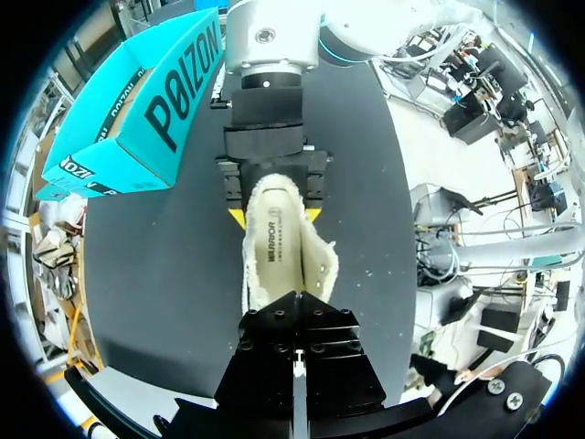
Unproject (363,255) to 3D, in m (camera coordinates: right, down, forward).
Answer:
(0.103, 0.048, 0.290)

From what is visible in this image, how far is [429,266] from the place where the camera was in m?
0.887

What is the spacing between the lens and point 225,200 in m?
0.268

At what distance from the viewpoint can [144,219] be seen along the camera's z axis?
0.240m

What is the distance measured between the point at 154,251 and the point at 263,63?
0.289 meters

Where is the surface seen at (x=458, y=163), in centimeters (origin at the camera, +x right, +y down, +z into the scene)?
(169.9, -65.8, 144.4)

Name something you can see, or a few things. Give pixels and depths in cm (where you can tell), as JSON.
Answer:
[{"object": "shoe", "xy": [279, 248], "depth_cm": 24.7}, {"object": "teal shoebox", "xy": [138, 110]}]

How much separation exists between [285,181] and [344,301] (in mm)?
195

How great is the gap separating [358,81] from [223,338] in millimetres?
602

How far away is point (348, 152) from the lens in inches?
12.52

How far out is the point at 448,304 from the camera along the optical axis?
0.771 m

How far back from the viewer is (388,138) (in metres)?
0.346

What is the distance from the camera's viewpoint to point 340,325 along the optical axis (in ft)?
0.254

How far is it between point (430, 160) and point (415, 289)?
155.7 centimetres

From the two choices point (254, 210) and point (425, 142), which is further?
point (425, 142)

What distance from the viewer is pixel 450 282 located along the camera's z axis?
805mm

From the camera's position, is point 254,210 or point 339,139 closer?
point 254,210

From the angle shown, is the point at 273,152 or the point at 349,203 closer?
the point at 273,152
